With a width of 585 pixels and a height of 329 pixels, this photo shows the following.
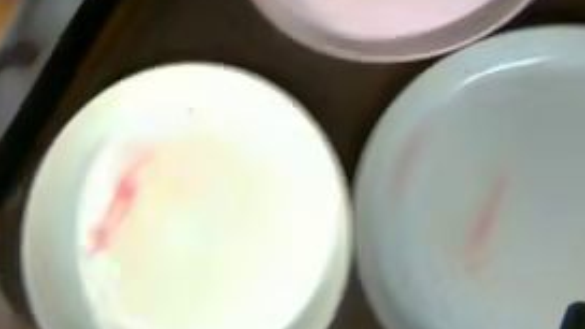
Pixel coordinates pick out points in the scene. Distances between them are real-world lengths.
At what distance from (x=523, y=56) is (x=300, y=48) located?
121 mm

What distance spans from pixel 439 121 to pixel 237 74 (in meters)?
0.114

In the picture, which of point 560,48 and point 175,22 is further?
point 175,22

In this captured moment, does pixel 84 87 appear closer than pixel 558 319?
No

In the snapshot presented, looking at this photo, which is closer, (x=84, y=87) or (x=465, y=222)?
(x=465, y=222)

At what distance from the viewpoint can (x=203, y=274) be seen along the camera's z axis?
39.4cm

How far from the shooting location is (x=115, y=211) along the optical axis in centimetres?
40.9

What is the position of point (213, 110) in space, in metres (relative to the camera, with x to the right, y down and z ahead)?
(-0.047, -0.032, 0.410)

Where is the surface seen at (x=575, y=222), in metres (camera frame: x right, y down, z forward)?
(0.138, 0.027, 0.365)

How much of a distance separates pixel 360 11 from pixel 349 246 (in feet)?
0.437

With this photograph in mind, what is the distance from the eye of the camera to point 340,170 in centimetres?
38.1

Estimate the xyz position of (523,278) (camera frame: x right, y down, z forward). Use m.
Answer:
(0.112, 0.054, 0.365)

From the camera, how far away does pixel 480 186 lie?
1.234ft

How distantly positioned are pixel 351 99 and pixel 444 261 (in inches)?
3.86

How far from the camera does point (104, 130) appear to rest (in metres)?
0.412

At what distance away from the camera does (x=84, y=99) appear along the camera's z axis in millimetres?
426

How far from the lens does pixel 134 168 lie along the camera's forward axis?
1.353 ft

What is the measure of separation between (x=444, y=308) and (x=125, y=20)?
251mm

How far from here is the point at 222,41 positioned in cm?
41.7

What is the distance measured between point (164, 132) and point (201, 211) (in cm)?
5.3

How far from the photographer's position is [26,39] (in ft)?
1.448
